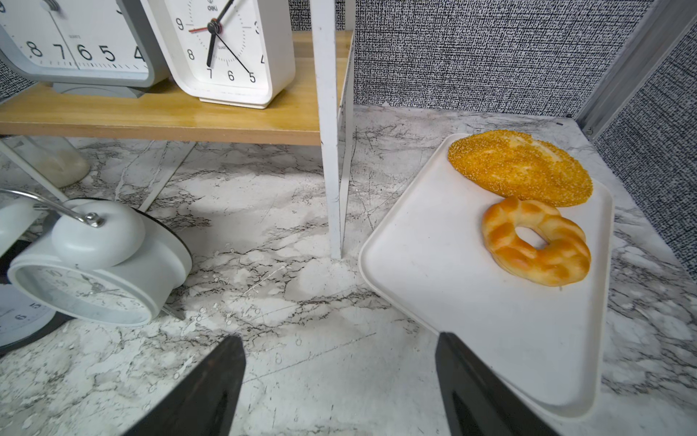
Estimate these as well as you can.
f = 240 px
Q: If a grasp were aimed at the exact centre of this view, on which side of the gripper would the white tray at 531,327 be, right or left?
A. right B. left
A: A
Q: If you counted objects on each side of the photo's vertical midline, which side's count, left or right, would include the white tray at 531,327?
A. right B. left
A: A
